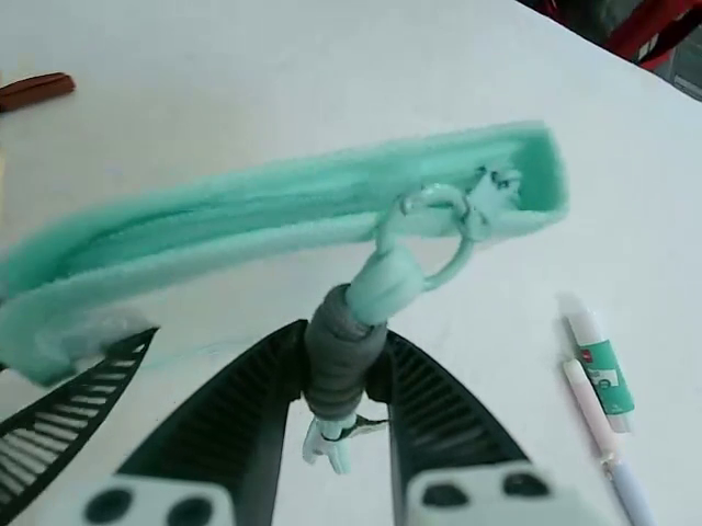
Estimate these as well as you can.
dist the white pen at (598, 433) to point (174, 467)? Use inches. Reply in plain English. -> approx 13.4 inches
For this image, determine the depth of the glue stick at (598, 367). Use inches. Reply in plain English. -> It's about 13.7 inches away.
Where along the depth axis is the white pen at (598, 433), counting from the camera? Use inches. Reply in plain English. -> 13.5 inches from the camera.
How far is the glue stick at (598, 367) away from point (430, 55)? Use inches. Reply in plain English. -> 9.9 inches or so.
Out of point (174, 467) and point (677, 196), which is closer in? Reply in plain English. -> The nearer one is point (174, 467).
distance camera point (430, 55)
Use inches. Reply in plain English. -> Around 14.3 inches.
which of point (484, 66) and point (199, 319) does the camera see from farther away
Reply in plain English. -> Farther: point (484, 66)
